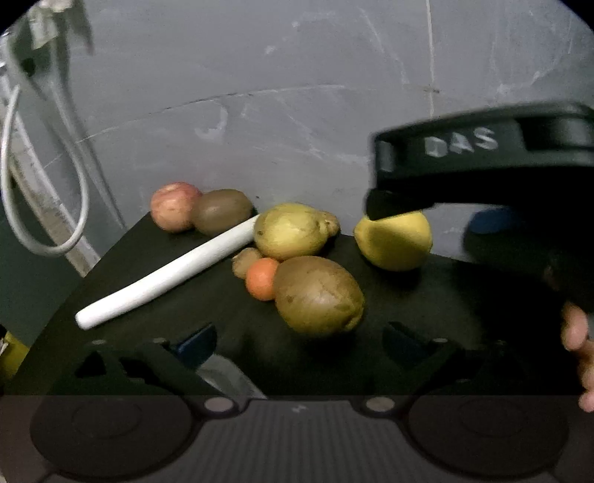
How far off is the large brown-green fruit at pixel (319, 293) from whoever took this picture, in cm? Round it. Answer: Roughly 16 cm.
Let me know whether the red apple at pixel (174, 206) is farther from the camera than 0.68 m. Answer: nope
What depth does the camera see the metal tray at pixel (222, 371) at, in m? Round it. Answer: Depth: 0.16 m.
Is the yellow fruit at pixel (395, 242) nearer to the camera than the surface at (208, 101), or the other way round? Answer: Closer: the yellow fruit at pixel (395, 242)
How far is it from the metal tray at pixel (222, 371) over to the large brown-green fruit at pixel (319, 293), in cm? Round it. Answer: roughly 8 cm
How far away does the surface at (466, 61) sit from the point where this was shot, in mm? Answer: It's roughly 113 mm from the lens.
